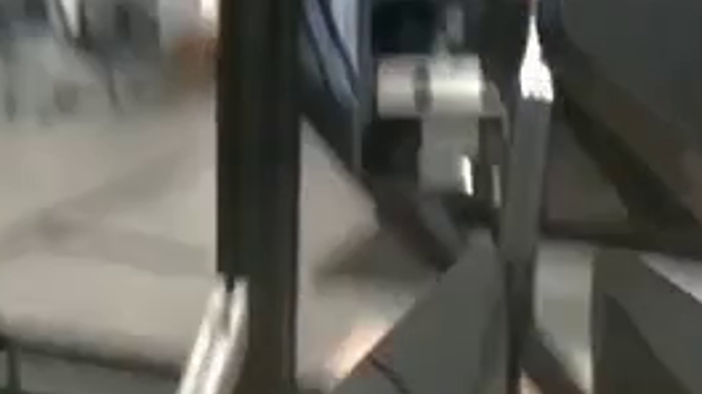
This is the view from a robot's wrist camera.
(1) Camera-to-spot at pixel (410, 118) range?
Solution: around 8.6 inches
(2) So how far away from us is the spot at pixel (269, 155) in this picture?
Solution: around 17.5 inches
(3) please estimate depth for the spot at pixel (128, 238)
Solution: around 123.9 inches
(4) In the actual world, the spot at pixel (25, 350) is how far from the spot at pixel (269, 155)?
Solution: around 10.0 inches
(5) Looking at this photo, what's the depth of the spot at pixel (25, 350)?
Solution: around 23.4 inches
(6) Can you tell how far the spot at pixel (30, 203) is from the camera?
Solution: around 136.1 inches
(7) Find the distance between the spot at pixel (650, 70) and the camera.
Solution: around 5.1 inches
